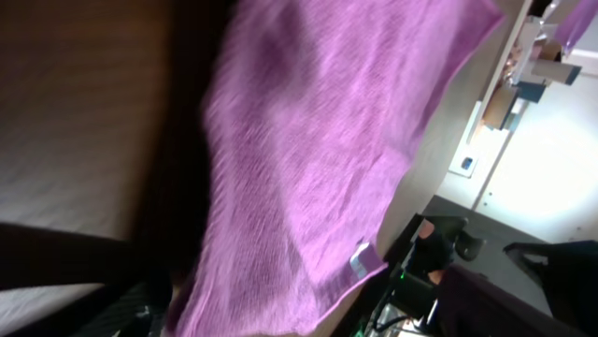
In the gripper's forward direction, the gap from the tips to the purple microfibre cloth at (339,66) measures 2.8 in.
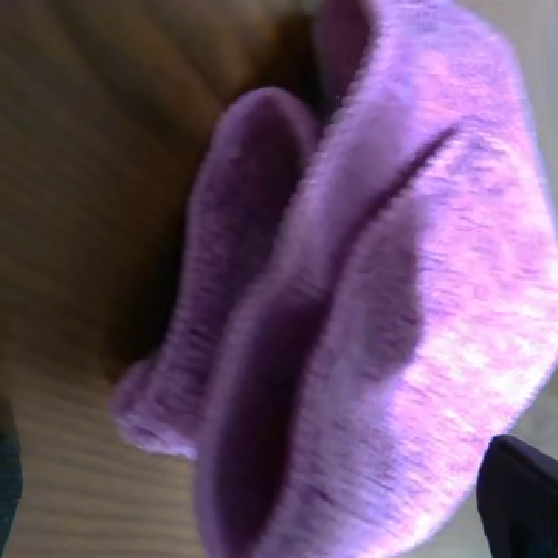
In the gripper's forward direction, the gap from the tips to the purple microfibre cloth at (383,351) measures 0.7 in.
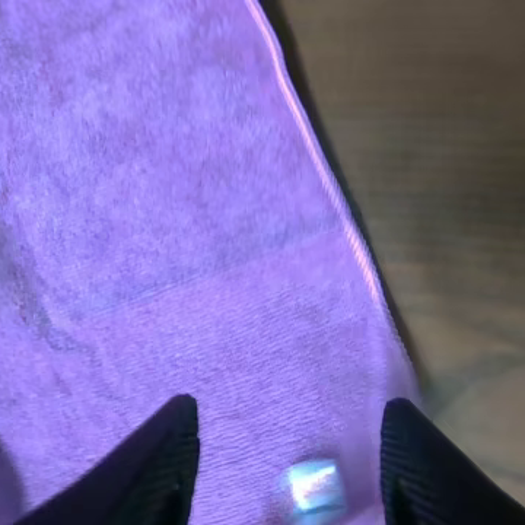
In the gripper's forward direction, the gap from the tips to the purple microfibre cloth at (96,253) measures 5.0 in.
